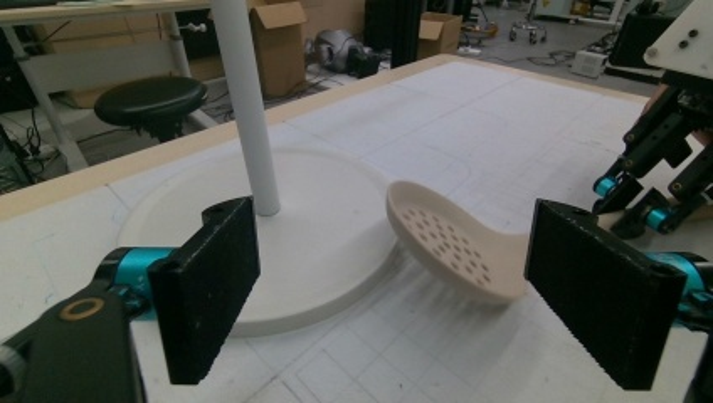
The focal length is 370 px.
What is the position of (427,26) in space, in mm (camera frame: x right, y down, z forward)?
(468, -1156, 2389)

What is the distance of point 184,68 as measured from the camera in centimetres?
172.0

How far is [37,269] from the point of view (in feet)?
0.80

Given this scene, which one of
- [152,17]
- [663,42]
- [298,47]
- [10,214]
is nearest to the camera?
[663,42]

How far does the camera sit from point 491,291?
0.660 ft

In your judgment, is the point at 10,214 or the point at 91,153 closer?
the point at 10,214

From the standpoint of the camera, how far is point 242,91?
221 mm

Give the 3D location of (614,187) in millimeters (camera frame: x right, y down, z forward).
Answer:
(195, -11, 274)

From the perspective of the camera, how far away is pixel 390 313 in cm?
22.0

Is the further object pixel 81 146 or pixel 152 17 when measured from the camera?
pixel 152 17

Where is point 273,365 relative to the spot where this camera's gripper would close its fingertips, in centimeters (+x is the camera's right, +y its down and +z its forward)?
(-5.4, 7.9, 7.9)

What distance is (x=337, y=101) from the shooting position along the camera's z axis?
19.81 inches

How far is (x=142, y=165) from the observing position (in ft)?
1.17

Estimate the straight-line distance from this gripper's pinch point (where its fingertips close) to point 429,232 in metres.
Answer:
0.11

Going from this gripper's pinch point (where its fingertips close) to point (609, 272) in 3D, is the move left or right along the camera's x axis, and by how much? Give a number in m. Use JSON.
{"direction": "right", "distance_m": 0.040}

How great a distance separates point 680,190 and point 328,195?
24.5 cm

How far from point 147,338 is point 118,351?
0.604ft

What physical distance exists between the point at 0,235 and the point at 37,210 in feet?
0.10

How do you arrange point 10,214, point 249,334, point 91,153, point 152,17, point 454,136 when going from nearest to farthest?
point 249,334 < point 10,214 < point 454,136 < point 91,153 < point 152,17

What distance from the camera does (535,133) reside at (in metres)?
0.43

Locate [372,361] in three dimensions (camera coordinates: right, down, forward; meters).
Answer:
(0.008, 0.086, 0.195)

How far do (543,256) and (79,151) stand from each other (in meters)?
1.86

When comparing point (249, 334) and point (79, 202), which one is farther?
point (79, 202)

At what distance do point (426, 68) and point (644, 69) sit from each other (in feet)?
8.89

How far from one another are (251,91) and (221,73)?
2477 mm

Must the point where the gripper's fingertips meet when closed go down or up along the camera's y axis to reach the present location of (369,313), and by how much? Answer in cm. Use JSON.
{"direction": "down", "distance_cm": 6.0}

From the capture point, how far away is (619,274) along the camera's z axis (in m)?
0.07
